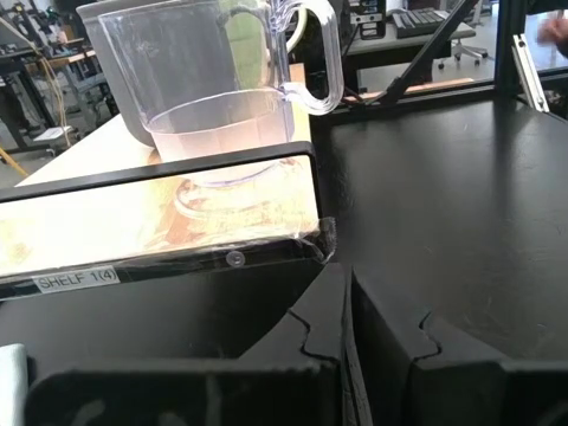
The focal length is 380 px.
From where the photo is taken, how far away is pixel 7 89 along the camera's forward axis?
3.67 m

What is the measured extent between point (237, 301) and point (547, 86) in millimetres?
704

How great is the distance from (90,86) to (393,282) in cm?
487.0

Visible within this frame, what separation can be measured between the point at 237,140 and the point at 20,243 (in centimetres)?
11.7

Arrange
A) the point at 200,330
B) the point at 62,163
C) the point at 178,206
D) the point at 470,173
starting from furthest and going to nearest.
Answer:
the point at 470,173 > the point at 200,330 > the point at 62,163 > the point at 178,206

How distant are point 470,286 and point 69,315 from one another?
0.37 meters

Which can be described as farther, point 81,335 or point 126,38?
point 81,335

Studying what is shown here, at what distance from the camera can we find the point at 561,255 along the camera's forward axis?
1.002ft

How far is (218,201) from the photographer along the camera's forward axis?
18.7 centimetres

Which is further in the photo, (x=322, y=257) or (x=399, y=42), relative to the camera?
(x=399, y=42)

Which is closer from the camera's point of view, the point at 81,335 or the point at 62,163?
the point at 62,163

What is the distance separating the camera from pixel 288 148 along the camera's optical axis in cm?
13.3

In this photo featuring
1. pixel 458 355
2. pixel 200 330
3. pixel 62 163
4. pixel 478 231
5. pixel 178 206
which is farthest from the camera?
pixel 478 231

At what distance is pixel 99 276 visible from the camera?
0.16m

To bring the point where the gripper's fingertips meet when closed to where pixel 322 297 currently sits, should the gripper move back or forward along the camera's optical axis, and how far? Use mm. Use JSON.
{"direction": "back", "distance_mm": 27}

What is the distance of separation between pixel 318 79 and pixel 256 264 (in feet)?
1.97

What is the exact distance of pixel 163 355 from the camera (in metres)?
0.31

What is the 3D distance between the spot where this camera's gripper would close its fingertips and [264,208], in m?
0.07

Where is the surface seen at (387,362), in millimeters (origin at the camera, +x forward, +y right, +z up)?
(69, 19, -28)

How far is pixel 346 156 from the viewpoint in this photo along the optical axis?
22.64 inches

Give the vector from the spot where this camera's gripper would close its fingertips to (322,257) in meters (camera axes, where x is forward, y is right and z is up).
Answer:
(0.040, -0.003, 0.003)

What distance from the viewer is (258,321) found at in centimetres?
31.9

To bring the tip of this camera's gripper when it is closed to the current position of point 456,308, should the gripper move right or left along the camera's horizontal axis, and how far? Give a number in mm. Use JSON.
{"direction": "right", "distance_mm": 114}

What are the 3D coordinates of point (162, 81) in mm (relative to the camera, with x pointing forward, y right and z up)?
(152, -46, 51)

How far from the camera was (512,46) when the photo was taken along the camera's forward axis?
2.099 feet

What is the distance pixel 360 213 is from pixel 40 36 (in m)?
4.53

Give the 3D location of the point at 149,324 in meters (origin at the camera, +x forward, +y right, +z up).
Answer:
(0.344, -0.117, -0.098)
